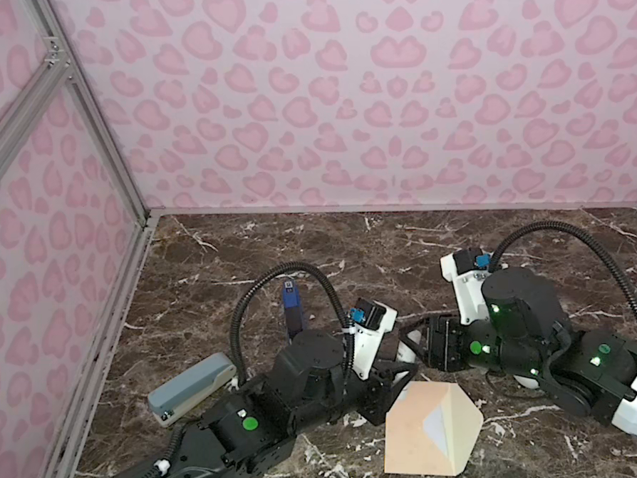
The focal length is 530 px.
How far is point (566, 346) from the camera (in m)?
0.538
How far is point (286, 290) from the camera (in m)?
1.051
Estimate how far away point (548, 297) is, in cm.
53.0
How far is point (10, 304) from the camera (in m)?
0.849
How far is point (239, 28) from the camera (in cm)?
94.7
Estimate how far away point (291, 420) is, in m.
0.567
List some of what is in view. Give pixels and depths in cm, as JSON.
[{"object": "white letter paper", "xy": [432, 424], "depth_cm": 91.1}, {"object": "grey blue rectangular box", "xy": [165, 404], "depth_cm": 87.6}]
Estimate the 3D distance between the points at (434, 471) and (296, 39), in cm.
78.4
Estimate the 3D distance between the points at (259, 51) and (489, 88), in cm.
44.3
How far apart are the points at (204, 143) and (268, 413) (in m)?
0.722
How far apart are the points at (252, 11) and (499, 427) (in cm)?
83.0
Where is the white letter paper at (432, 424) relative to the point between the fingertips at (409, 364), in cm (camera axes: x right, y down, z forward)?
5.4, 13.9, 17.8
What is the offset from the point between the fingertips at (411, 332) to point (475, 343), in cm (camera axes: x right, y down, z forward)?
6.5, -0.2, -10.7
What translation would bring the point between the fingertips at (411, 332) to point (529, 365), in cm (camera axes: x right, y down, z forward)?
11.2, 1.3, -15.7
